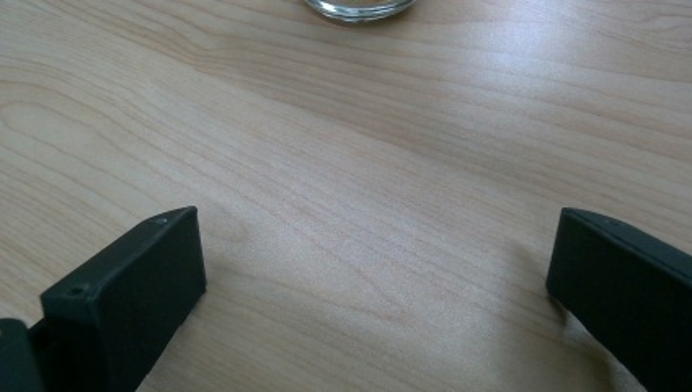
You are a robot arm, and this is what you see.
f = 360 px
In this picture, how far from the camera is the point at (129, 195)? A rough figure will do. 0.11 meters.
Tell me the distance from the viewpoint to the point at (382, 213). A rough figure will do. 0.11 meters.
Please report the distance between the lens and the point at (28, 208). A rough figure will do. 0.11 meters.
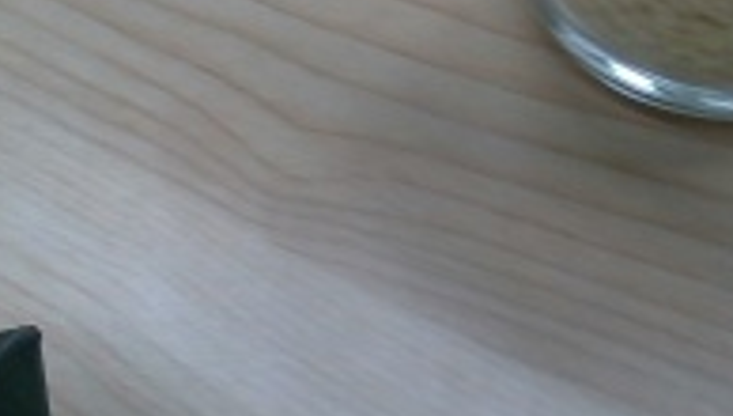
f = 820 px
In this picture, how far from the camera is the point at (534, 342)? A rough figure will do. 0.10 meters.
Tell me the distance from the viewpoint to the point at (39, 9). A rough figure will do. 0.14 meters.
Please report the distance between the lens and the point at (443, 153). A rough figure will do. 0.12 meters.
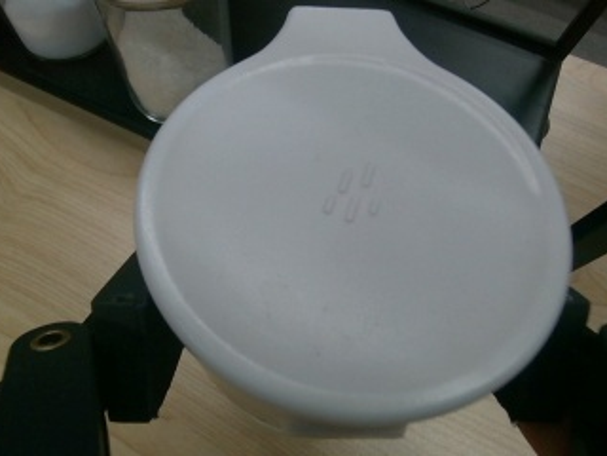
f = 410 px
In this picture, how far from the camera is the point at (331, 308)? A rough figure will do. 0.06 meters.
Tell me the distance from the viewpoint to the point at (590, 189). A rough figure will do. 0.25 meters.
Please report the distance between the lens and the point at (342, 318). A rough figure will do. 0.06 meters.
